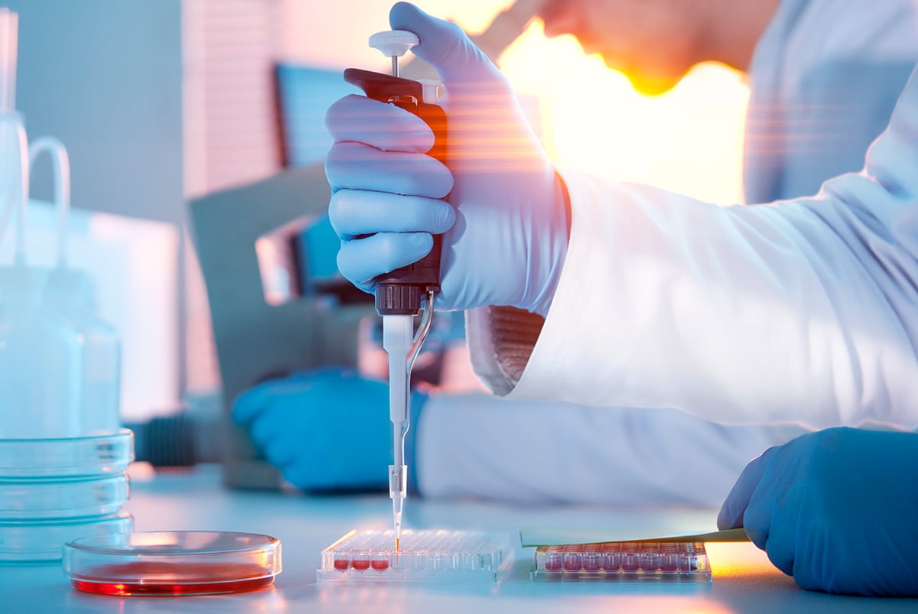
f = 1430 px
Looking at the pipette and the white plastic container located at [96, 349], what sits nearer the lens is the pipette.
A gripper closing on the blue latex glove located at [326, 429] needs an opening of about 0.087 metres.
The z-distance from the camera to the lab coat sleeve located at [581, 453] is 0.952 metres.
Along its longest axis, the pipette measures 0.225 metres.
